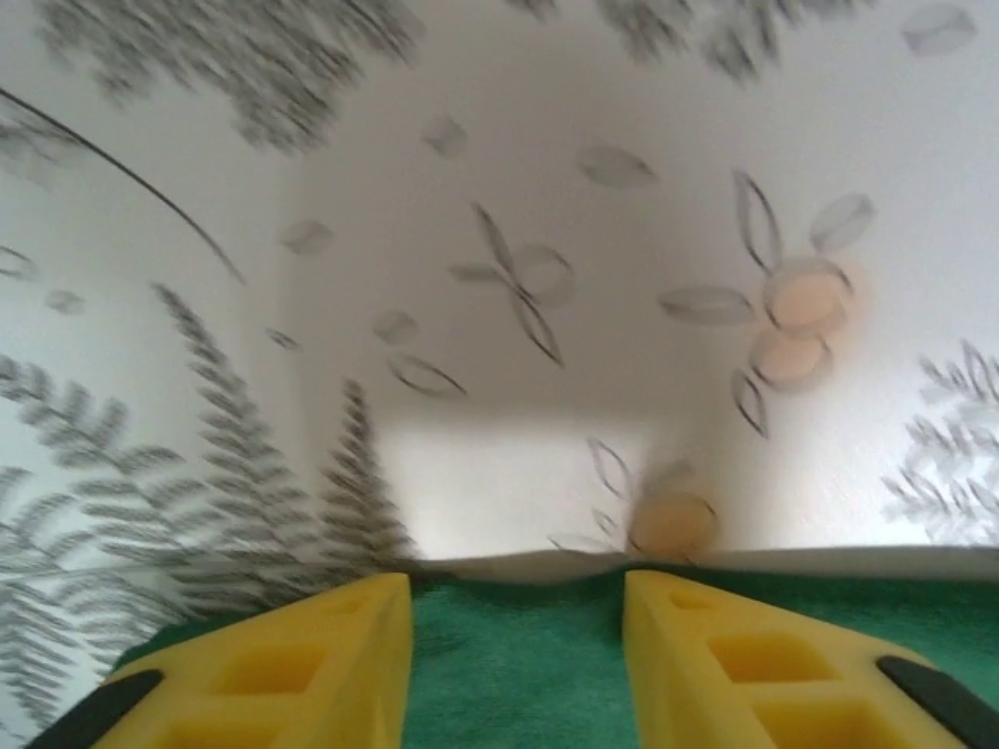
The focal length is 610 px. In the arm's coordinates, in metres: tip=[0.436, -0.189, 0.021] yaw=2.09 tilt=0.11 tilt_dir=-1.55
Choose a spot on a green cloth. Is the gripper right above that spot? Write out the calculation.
Green cloth: at (519, 663)
Spot straight below the gripper: (517, 589)
Gap right in the image ≈ -0.001 m
Gap up in the image ≈ -0.013 m
Image right, in the arm's axes = (cos(yaw), sin(yaw)) = (cos(2.09), sin(2.09)) = (-0.496, 0.868)
Image up, in the arm's axes = (-sin(yaw), cos(yaw)) = (-0.868, -0.496)
Move = gap right × image right + gap up × image up = -0.001 × (-0.496, 0.868) + (-0.013) × (-0.868, -0.496) = (0.012, 0.006) m
New position = tip + move = (0.436, -0.189) + (0.012, 0.006) = (0.448, -0.183) m
Distance to move = √(0.012² + 0.006²) = 0.013 m
Lined up (within 0.02 m)? 0.013 < 0.02, so yes
